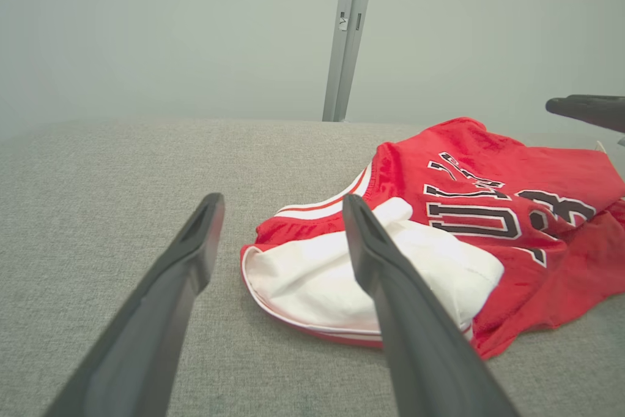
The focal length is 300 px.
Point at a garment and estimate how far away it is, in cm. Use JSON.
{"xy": [528, 201], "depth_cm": 21.9}
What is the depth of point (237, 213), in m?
0.273
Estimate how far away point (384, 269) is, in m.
0.080
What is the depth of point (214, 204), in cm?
9.8
